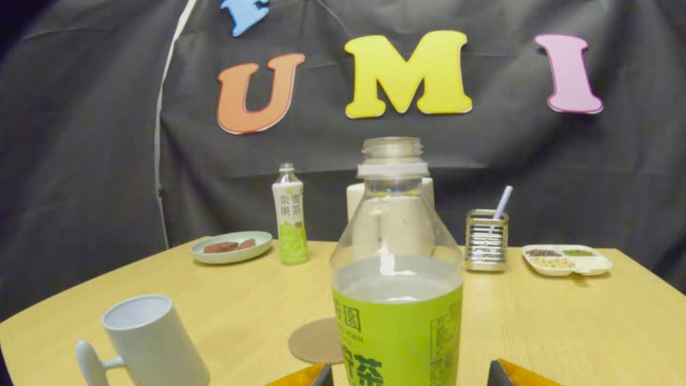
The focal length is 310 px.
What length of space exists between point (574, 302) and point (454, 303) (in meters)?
0.35

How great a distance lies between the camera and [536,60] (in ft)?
2.16

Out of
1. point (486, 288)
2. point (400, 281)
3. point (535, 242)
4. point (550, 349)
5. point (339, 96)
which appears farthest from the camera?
point (339, 96)

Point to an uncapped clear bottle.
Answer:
[396, 315]

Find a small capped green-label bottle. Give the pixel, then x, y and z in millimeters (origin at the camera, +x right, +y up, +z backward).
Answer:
(290, 226), at (-104, -70, -600)

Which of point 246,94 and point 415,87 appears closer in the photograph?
point 415,87

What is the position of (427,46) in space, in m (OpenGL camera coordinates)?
(0.204, 0.490, -0.777)

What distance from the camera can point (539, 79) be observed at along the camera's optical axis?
657 millimetres

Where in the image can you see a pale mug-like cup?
(154, 350)

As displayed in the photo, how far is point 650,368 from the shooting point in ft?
0.43

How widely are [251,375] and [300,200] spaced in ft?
1.36

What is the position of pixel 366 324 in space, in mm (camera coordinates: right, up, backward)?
(7, -57, -110)

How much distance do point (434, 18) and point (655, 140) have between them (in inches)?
29.03

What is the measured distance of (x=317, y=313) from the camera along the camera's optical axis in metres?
0.38

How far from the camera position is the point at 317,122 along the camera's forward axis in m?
0.88

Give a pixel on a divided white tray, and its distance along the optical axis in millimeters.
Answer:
[567,260], 424 millimeters

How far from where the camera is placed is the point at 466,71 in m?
0.74

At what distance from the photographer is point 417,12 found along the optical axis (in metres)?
0.79

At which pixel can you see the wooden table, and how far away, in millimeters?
(639, 344), 175 millimeters

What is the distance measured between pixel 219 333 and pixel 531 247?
1.905 ft

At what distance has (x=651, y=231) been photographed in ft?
1.67

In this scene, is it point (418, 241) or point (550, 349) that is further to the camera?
point (550, 349)

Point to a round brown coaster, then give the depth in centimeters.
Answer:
(317, 340), 30.3 centimeters
